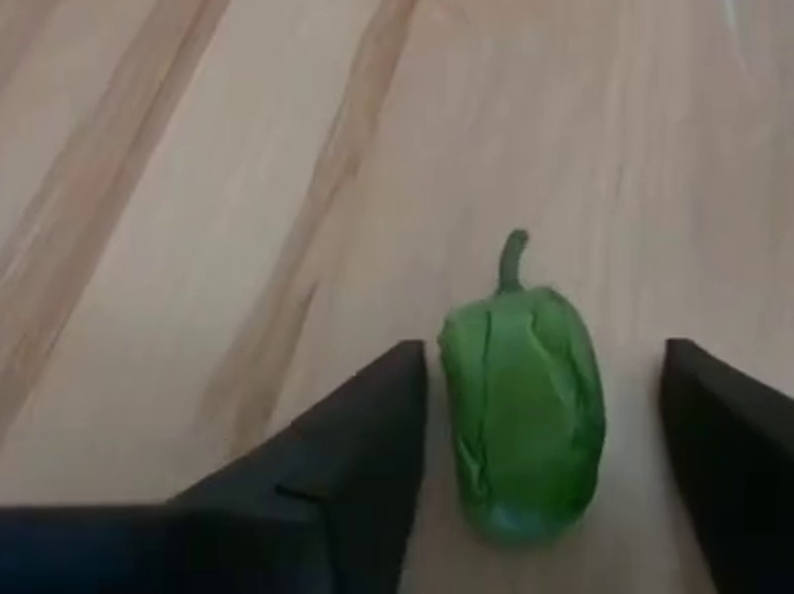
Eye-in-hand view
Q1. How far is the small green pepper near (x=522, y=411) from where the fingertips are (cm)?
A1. 1.8

